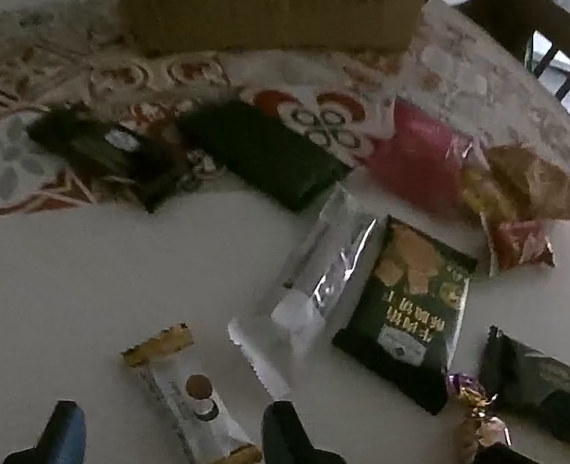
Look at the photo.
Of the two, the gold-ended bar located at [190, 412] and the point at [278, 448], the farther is the gold-ended bar located at [190, 412].
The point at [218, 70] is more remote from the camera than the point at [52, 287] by 5 inches.
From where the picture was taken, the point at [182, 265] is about 7 inches away.
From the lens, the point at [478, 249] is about 9 inches away.
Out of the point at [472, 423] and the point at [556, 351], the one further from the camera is the point at [556, 351].
